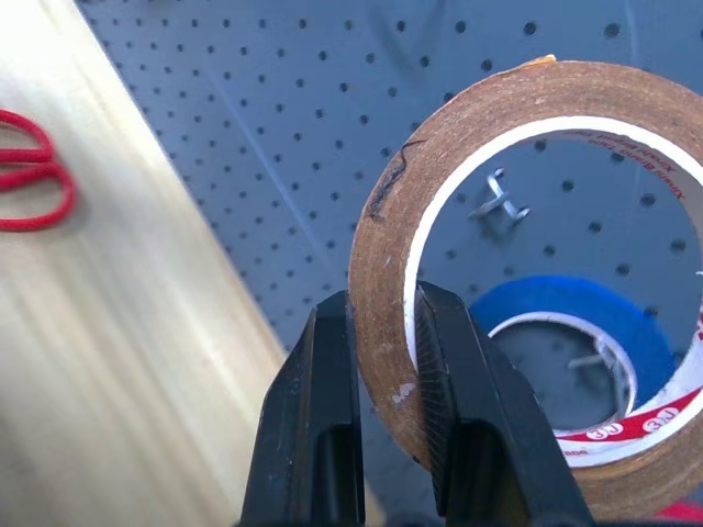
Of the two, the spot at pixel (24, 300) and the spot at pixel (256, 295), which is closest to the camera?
spot at pixel (24, 300)
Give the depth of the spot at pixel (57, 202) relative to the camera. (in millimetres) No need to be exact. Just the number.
299
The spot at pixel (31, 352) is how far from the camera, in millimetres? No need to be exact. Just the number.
259
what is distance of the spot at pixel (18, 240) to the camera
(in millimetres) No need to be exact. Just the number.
274
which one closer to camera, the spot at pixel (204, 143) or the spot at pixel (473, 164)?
spot at pixel (473, 164)
